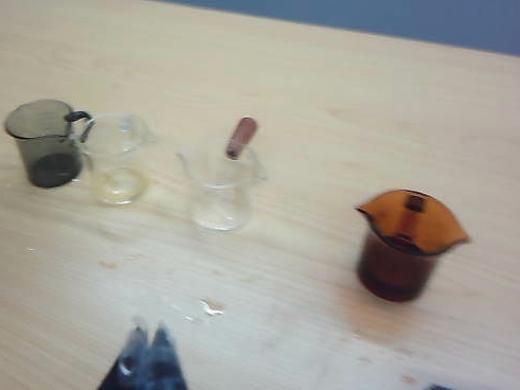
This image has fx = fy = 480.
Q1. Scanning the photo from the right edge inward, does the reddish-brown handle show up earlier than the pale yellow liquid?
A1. Yes

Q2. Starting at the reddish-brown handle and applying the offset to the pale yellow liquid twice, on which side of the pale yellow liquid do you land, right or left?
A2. Left

